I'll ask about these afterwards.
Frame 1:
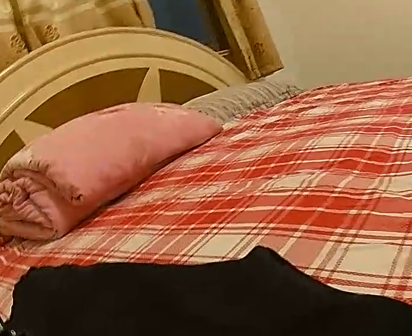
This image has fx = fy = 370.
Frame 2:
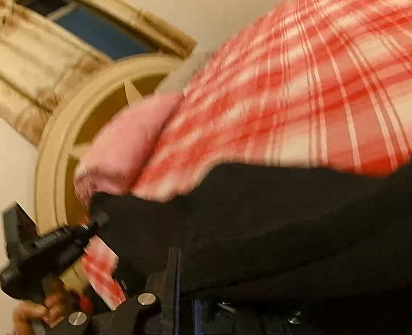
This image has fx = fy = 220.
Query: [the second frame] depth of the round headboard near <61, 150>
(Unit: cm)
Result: about 105.6 centimeters
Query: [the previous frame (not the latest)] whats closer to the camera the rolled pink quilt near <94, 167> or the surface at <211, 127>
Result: the rolled pink quilt near <94, 167>
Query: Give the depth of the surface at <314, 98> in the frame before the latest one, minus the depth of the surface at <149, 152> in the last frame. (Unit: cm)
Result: 37.5 centimeters
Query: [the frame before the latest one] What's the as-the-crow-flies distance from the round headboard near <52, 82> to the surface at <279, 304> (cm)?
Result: about 122.8 centimeters
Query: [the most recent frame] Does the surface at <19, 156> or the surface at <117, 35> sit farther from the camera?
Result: the surface at <117, 35>
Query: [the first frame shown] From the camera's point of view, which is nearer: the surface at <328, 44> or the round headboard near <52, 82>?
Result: the round headboard near <52, 82>
